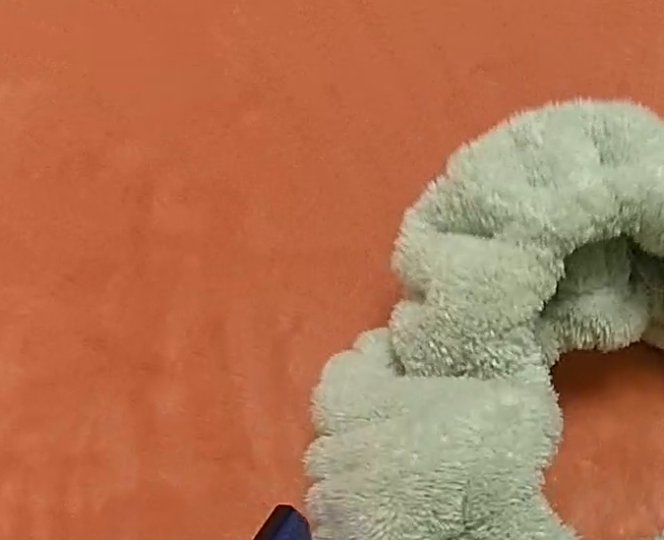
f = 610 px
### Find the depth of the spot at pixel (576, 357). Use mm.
172 mm

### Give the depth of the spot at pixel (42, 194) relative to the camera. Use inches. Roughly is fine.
8 in

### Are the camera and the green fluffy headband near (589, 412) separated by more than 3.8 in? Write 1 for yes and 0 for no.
1

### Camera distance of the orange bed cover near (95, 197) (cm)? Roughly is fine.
20 cm

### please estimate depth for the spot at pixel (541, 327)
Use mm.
144 mm

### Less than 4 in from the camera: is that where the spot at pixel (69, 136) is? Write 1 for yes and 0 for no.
0

